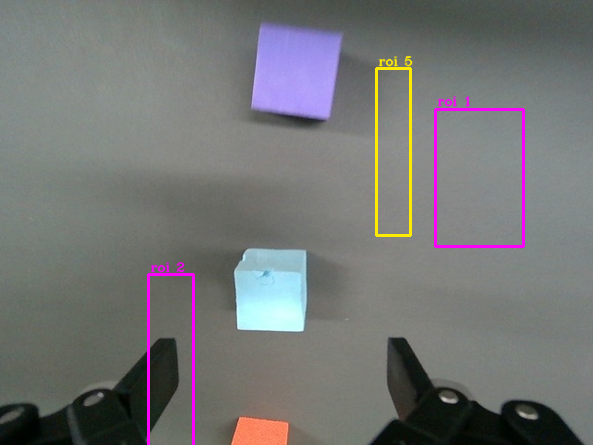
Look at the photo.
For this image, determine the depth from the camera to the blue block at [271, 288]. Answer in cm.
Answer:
31.4 cm.
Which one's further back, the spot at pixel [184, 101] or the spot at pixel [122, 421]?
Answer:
The spot at pixel [184, 101].
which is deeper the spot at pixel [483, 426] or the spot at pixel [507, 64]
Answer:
The spot at pixel [507, 64].
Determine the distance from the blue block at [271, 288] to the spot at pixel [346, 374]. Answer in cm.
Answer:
16.2 cm.
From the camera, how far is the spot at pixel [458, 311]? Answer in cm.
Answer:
37.2 cm.
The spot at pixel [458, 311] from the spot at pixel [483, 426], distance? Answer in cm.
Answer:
29.9 cm.
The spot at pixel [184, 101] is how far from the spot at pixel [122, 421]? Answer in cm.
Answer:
30.0 cm.
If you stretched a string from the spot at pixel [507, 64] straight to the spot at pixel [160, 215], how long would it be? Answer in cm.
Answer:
35.3 cm.
